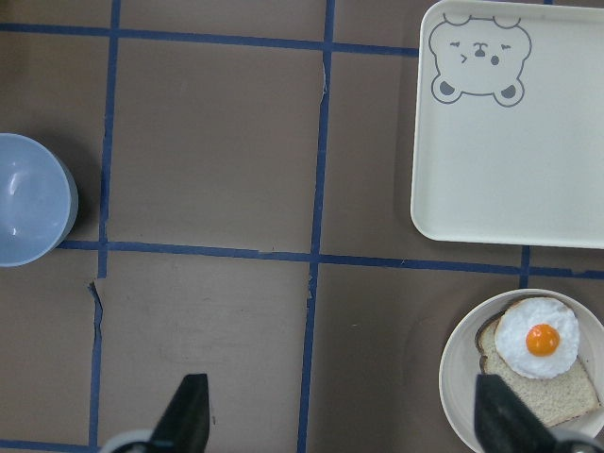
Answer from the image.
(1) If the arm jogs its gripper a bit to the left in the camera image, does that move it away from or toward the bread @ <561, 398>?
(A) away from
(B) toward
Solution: A
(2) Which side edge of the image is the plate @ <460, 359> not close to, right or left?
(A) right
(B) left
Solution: B
